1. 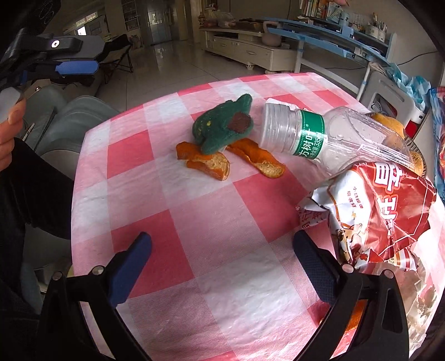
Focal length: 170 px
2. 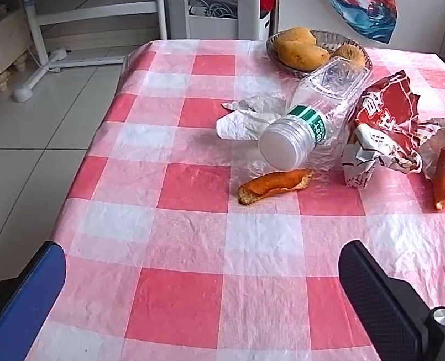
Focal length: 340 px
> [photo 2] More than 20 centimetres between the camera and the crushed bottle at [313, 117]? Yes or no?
Yes
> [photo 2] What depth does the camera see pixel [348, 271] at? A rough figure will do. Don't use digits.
Eleven centimetres
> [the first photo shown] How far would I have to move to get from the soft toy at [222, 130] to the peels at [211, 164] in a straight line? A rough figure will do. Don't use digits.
Three centimetres
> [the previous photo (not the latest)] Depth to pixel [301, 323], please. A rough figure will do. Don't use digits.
Eight centimetres
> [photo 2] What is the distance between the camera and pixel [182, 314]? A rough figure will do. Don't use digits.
Twenty centimetres
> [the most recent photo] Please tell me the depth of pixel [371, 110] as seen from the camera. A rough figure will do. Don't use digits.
Twenty-nine centimetres
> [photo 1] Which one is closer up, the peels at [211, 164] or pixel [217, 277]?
Pixel [217, 277]
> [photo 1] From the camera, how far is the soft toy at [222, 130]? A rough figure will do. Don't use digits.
Twelve centimetres
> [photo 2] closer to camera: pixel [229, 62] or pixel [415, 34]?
Pixel [229, 62]
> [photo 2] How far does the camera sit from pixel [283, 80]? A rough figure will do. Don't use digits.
Forty-one centimetres
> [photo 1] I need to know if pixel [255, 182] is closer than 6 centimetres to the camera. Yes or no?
No
